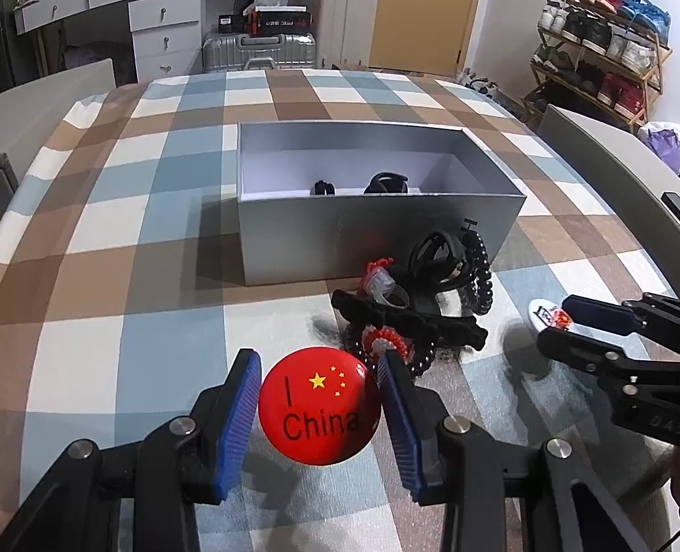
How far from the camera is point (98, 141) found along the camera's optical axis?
32.0cm

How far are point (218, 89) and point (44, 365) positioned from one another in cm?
43.5

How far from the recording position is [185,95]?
41.8cm

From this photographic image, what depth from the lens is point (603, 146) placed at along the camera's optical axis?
15.64 inches

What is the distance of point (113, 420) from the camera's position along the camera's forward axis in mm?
141

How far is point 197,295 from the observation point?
201mm

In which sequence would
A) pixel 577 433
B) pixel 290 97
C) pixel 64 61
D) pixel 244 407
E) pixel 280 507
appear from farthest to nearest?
pixel 64 61, pixel 290 97, pixel 577 433, pixel 280 507, pixel 244 407

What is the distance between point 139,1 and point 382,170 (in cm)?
160.2

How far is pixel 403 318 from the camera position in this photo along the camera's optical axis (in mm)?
179

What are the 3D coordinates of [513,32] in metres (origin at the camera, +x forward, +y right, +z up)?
(1.637, 1.134, 1.537)

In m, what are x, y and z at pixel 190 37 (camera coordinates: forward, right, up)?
(1.238, -0.671, 1.100)

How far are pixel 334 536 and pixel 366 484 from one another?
0.03 meters

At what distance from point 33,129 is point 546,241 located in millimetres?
565

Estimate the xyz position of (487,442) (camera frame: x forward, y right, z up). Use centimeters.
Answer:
(7.1, 3.5, -3.9)

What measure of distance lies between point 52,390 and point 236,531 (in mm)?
128

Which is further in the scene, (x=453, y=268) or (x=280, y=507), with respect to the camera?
(x=453, y=268)

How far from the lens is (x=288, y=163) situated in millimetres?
257

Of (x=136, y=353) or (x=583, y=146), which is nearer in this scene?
(x=136, y=353)

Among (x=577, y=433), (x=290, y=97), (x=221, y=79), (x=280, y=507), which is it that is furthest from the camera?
(x=221, y=79)

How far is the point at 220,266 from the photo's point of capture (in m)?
0.22

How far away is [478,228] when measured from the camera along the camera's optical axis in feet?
0.71

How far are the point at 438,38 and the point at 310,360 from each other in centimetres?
257.0

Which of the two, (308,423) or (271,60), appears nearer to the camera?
(308,423)
